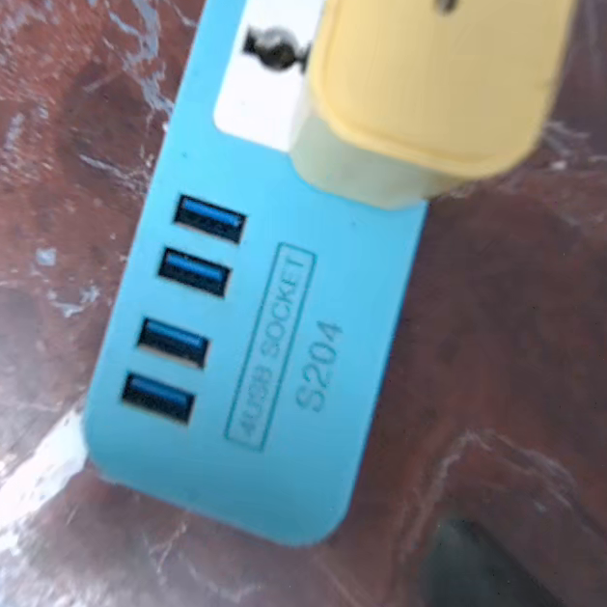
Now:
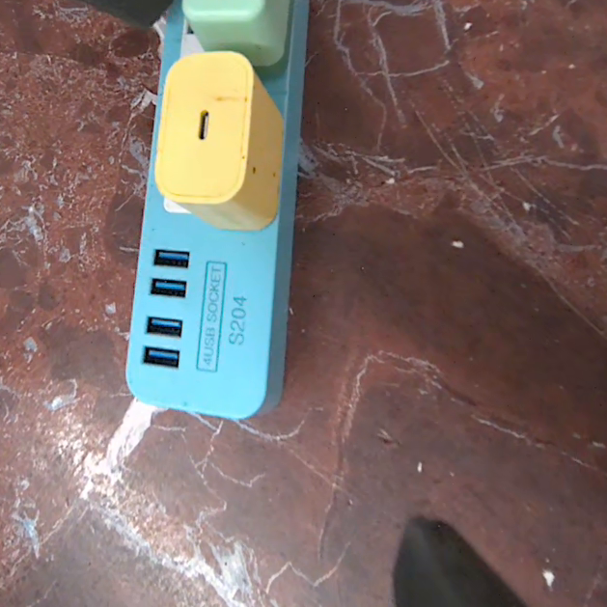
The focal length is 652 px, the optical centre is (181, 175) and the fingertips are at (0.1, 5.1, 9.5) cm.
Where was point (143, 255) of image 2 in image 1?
[154, 197]
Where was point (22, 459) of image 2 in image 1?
out of view
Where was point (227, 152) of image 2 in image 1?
[505, 64]
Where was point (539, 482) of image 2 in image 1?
out of view
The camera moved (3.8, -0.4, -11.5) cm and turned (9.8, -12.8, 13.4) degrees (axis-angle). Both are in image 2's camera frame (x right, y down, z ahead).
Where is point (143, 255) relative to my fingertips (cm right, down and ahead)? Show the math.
In image 1: (154, 197)
Lens distortion: small
With the camera's turn undone = (154, 197) rotated by (-9.8, 12.8, -13.4) degrees = (321, 300)
Shift in x = 321 - 143 = 178 px
Pixels from centre = 321 - 181 = 140 px
Depth = (focal length · move right - pixels from centre · move ahead) / shift = (652 · 3.8 - 140 · (-11.5)) / 178 = (2477.6 - (-1610)) / 178 = 4087.6 / 178 = 23.0 cm
Right of the camera ≈ -1.4 cm
Down from the camera ≈ 2.6 cm
From the fingertips = (right, down, depth) - fingertips = (-1.4, 2.6, 23.0) - (0.1, 5.1, 9.5) = (-1.5, -2.5, 13.5) cm
Between the fingers? no
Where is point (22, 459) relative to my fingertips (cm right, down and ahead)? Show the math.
In image 1: out of view, so can't triangulate
Estimated depth ≈ 25.8 cm
Right of the camera ≈ -6.3 cm
Down from the camera ≈ 10.5 cm
From the fingertips = (right, down, depth) - fingertips = (-6.3, 10.5, 25.8) - (0.1, 5.1, 9.5) = (-6.4, 5.4, 16.3) cm
Between the fingers? no
